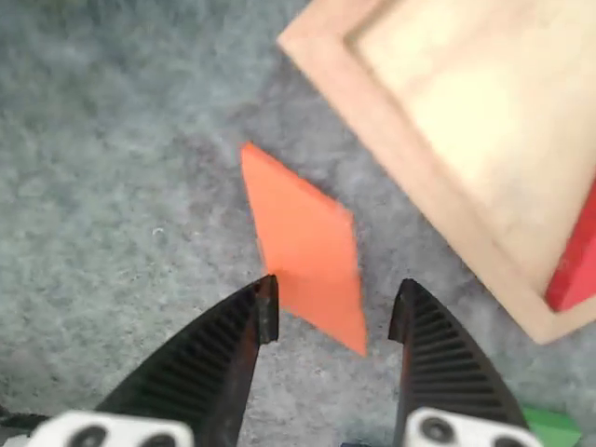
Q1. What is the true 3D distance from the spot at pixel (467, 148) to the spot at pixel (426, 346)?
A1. approximately 0.053 m

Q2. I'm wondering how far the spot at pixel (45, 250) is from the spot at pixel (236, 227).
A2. approximately 0.061 m

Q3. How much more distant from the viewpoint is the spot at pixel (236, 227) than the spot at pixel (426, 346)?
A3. approximately 0.031 m

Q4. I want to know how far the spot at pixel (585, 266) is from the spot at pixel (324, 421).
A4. approximately 0.105 m

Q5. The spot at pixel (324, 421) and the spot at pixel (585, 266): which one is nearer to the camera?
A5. the spot at pixel (585, 266)

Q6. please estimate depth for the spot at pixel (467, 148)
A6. approximately 0.112 m

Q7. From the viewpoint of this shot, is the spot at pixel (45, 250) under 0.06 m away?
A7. no

